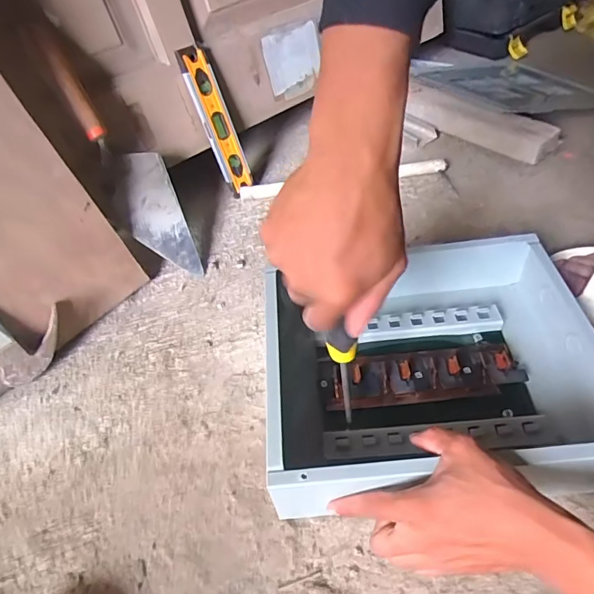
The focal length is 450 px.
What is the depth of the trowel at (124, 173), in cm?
60.4
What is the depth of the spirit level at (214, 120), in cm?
69.2
